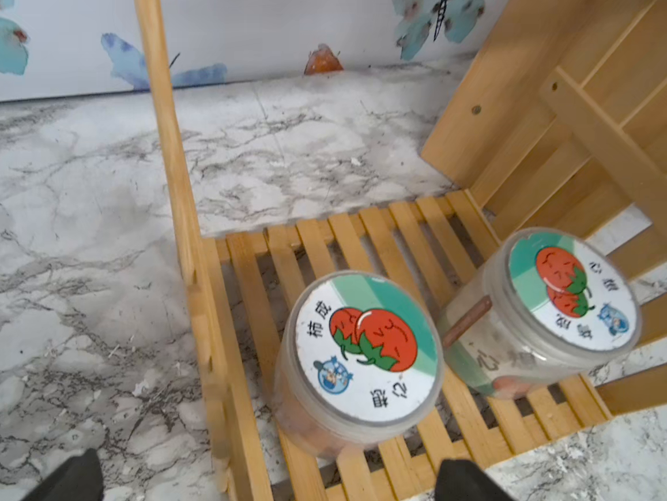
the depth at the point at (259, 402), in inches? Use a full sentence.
The point at (259, 402) lies at roughly 10.8 inches from the camera.
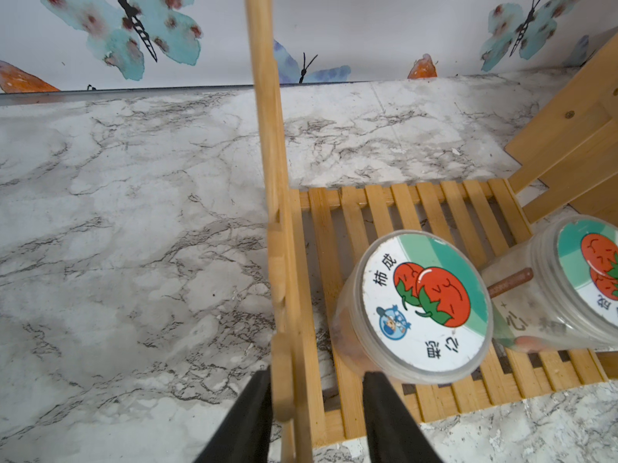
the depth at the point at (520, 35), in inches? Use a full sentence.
The point at (520, 35) lies at roughly 16.2 inches from the camera.
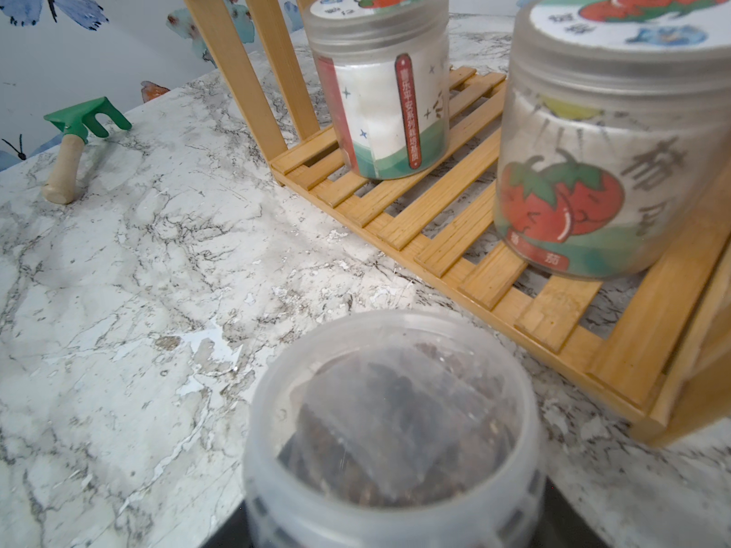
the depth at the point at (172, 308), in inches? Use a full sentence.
The point at (172, 308) lies at roughly 8.6 inches from the camera.
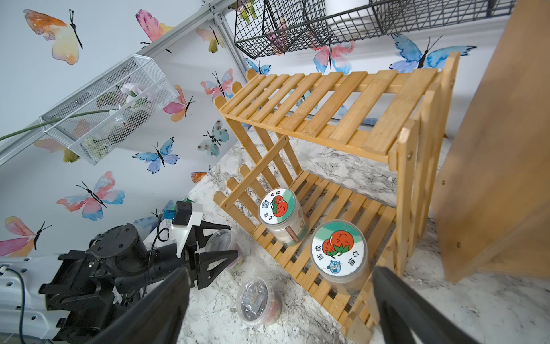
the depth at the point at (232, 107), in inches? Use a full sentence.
The point at (232, 107) lies at roughly 12.6 inches from the camera.
